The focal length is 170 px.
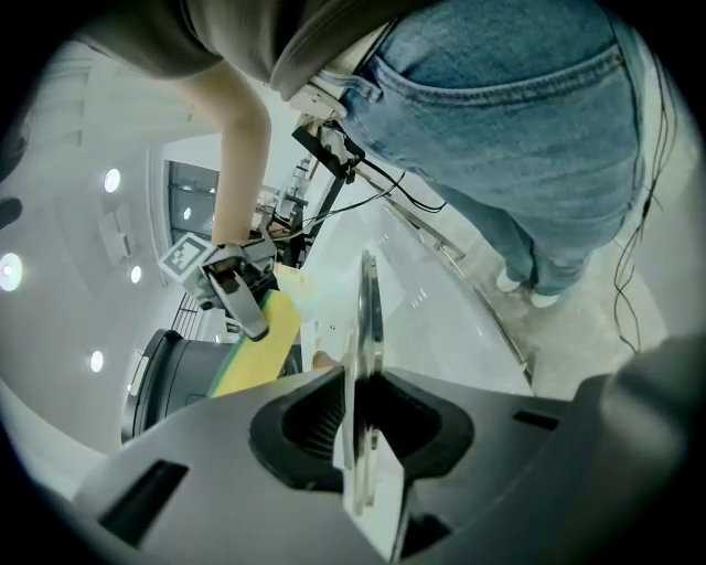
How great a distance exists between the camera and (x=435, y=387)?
0.205 feet

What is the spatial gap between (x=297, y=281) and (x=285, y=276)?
4.6 centimetres

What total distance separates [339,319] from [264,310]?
33.6 centimetres

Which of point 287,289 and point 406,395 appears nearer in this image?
point 406,395

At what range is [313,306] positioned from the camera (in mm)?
545

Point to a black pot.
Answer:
(178,381)

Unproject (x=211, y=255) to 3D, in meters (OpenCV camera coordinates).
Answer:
(-0.173, -0.032, 0.164)

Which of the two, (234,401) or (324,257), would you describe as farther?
(324,257)

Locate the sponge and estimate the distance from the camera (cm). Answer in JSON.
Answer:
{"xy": [259, 348], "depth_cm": 14.5}

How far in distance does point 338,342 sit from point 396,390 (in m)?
0.400

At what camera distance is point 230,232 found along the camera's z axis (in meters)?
0.223

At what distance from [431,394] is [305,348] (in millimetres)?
515

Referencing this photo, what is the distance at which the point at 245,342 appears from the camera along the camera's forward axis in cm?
14.4

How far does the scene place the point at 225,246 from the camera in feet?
0.582

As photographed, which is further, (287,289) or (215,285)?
(287,289)

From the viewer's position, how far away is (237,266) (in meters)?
0.190

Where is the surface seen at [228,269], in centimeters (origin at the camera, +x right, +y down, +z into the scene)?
(-15.9, -1.5, 18.1)

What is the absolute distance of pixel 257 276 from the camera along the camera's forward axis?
0.748ft

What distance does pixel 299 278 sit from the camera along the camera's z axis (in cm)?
56.9
